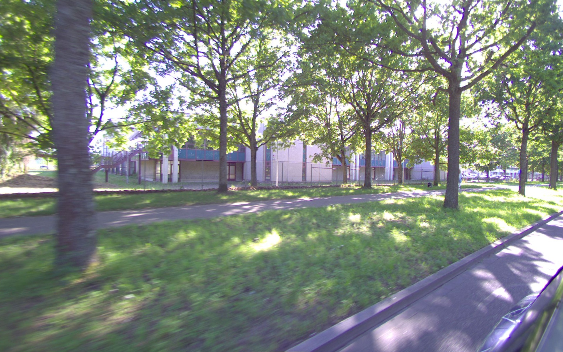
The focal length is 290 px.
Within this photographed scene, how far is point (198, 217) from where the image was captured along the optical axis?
742 centimetres

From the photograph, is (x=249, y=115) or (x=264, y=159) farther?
(x=264, y=159)

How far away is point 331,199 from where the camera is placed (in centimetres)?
1292

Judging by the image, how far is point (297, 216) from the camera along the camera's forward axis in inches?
318

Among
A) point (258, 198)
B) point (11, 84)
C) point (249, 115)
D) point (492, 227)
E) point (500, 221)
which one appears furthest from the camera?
point (249, 115)

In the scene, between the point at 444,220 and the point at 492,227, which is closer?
the point at 492,227

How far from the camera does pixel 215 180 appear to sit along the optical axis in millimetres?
38381

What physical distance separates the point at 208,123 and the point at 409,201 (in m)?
12.8

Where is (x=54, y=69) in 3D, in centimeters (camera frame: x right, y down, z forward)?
(-250, -112, 327)

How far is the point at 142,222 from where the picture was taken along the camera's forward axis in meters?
6.77

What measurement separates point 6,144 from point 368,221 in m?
26.0

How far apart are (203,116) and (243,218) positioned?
503 inches

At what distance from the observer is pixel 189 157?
34.9m

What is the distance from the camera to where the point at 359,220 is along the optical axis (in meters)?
8.07

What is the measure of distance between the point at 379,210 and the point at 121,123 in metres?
15.4

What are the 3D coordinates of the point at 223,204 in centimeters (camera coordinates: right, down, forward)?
(-192, 106, 1032)

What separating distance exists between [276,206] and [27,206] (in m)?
7.39

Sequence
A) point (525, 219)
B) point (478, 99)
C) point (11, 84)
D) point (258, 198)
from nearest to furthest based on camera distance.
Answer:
point (525, 219) < point (258, 198) < point (11, 84) < point (478, 99)

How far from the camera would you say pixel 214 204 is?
33.5 feet

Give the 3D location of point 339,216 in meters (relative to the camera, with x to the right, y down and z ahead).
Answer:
(1.80, 1.23, 8.50)

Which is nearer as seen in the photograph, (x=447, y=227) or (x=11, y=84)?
(x=447, y=227)

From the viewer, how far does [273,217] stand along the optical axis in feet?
25.8

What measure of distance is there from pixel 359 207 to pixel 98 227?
780 centimetres
